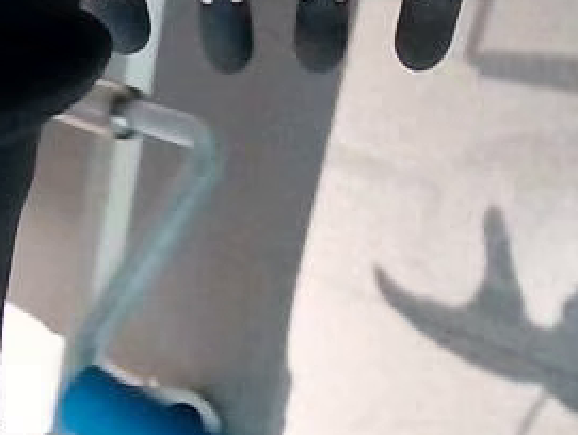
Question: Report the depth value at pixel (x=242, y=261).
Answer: 65.3 cm

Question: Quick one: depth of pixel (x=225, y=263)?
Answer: 66.2 cm

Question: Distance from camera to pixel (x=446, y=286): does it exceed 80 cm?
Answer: No

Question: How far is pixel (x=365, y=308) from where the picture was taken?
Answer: 61.8 cm

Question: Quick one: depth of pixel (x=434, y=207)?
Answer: 58.1 cm

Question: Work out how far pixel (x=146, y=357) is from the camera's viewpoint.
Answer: 72.4 cm

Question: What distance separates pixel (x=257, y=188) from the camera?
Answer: 63.2 cm

